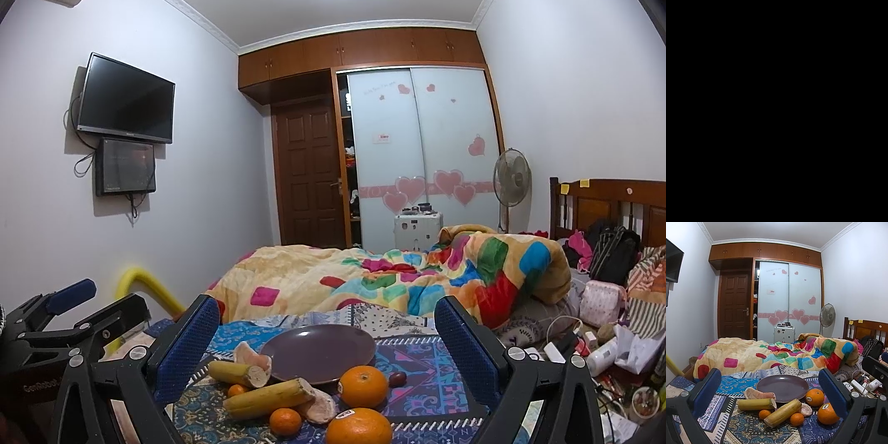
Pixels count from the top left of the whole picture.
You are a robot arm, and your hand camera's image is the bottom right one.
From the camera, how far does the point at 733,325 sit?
2.729 m

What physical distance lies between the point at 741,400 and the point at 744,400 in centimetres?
1.0

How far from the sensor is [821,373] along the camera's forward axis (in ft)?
0.354

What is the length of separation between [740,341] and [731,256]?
6.468ft

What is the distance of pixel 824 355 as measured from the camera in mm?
883

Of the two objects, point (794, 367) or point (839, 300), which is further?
point (839, 300)

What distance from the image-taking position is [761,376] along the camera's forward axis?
1.990ft

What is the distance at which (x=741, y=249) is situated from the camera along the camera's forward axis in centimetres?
192.5

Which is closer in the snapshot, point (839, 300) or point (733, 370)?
point (733, 370)

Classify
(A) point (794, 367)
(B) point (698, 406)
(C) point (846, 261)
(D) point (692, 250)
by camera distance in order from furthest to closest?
(C) point (846, 261), (D) point (692, 250), (A) point (794, 367), (B) point (698, 406)

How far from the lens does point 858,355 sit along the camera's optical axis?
780mm

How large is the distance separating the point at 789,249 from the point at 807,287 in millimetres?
970

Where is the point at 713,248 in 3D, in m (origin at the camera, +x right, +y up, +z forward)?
(-1.375, 1.908, 1.794)

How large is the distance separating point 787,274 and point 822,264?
0.938m

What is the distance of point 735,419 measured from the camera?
0.236 m

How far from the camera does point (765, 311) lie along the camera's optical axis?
2.259 meters

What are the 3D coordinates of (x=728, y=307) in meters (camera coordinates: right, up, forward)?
(-1.188, 0.628, 2.661)
